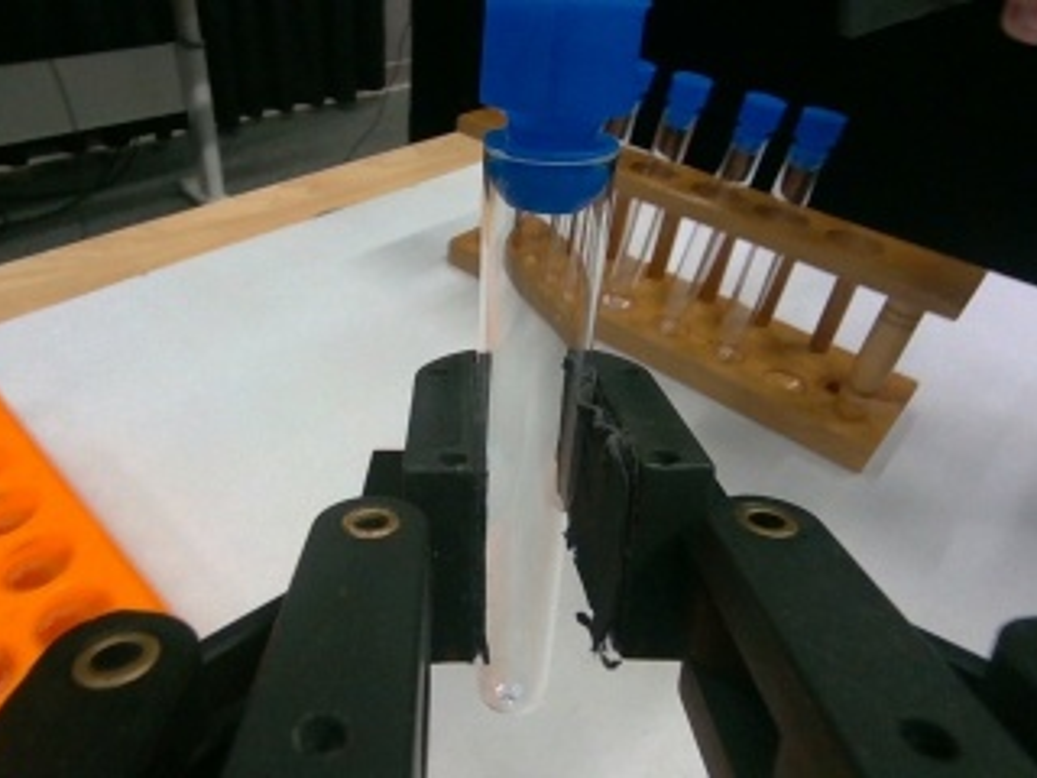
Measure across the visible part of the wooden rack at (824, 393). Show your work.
Physical size ≈ 9.0 cm
Opposite edges: (736, 408), (804, 209)
Apparent size = √((804 − 736)² + (408 − 209)²) = 210 px
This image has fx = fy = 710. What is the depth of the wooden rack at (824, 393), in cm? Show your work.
Depth = focal length × physical size / apparent size = 710 × 9.0 / 210 = 30.4 cm
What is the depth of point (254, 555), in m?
0.243
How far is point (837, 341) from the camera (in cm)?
37.2
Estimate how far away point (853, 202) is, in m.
0.878
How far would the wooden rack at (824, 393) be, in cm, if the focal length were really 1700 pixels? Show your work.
Depth = focal length × physical size / apparent size = 1700 × 9.0 / 210 = 72.9 cm
